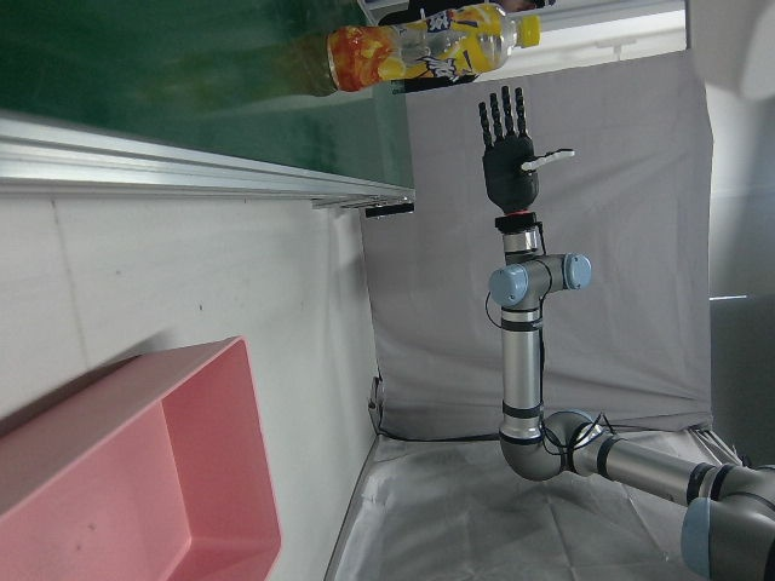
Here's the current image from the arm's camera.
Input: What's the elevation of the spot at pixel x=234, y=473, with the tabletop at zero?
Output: 6.6cm
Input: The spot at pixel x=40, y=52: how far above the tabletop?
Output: 20.4cm
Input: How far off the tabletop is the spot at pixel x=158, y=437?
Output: 0.0cm
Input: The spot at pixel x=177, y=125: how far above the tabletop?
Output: 20.3cm
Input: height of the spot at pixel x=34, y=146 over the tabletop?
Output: 20.2cm
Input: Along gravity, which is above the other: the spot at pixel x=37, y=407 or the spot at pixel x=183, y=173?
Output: the spot at pixel x=183, y=173
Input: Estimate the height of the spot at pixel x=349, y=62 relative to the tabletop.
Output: 21.8cm
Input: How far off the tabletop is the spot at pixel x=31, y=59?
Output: 20.4cm
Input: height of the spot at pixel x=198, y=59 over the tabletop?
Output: 20.3cm
